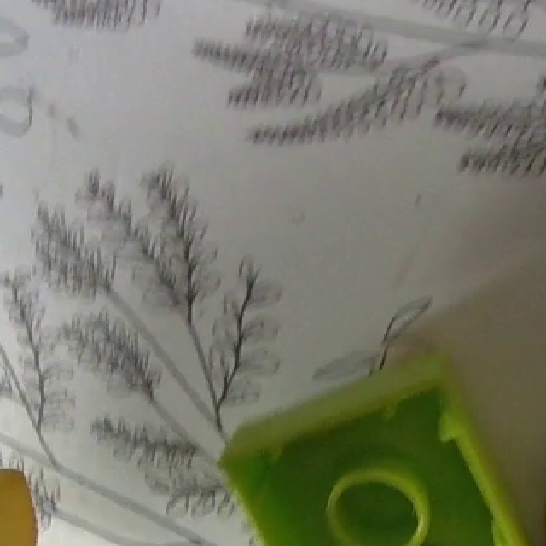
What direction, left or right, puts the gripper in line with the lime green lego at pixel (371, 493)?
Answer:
Right.
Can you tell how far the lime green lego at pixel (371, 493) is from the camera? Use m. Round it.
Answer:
0.09 metres.
